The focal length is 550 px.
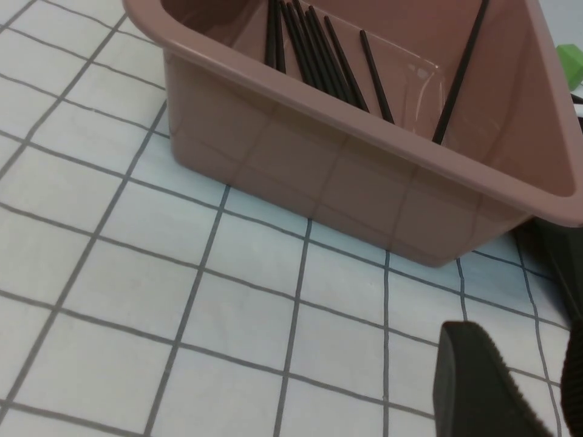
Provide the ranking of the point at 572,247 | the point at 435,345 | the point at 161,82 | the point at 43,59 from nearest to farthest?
the point at 435,345, the point at 43,59, the point at 161,82, the point at 572,247

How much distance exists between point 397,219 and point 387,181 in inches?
1.16

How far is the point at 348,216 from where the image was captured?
0.908ft

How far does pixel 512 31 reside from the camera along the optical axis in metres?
0.390

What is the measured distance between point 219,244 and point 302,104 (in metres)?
0.083

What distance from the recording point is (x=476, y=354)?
95 millimetres

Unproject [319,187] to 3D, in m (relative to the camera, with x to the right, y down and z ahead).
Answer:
(0.013, -0.015, 0.263)

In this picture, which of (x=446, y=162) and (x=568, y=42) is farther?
(x=568, y=42)

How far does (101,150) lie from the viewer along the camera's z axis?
0.271 meters

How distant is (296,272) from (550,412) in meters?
0.141

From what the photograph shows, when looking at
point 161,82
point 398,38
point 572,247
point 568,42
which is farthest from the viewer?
point 568,42

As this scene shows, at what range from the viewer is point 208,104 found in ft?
0.780

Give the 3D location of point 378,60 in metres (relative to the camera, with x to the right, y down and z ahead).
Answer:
(0.071, -0.129, 0.447)

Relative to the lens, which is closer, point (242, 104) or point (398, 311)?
point (242, 104)

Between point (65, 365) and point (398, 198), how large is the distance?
0.154 metres

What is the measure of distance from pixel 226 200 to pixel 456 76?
0.255 m

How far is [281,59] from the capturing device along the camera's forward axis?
38.4cm

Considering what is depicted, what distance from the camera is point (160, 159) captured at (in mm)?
281

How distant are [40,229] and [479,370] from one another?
0.640ft

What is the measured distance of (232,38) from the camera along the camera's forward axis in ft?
1.241

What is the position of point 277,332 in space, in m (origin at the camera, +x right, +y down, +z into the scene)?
(-0.006, 0.050, 0.237)

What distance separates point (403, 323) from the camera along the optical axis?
0.267 metres

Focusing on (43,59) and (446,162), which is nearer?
(446,162)
